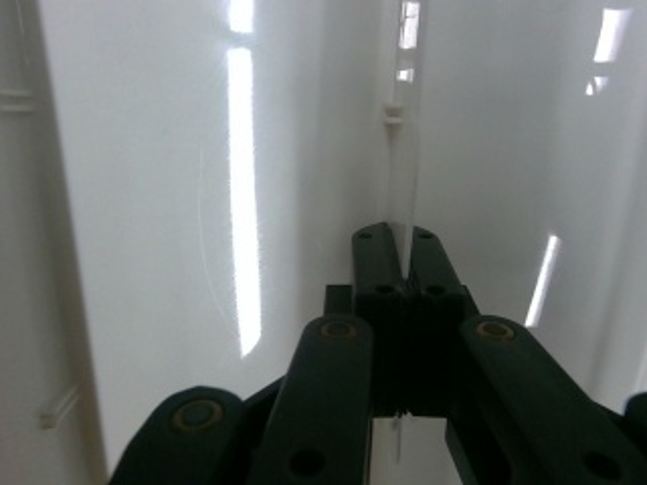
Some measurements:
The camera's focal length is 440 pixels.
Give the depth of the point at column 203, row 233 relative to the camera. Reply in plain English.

Roughly 6.4 in.

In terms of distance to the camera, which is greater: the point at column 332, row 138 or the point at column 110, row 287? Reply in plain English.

Probably the point at column 110, row 287.

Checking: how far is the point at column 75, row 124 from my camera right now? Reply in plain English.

The depth is 5.8 in.

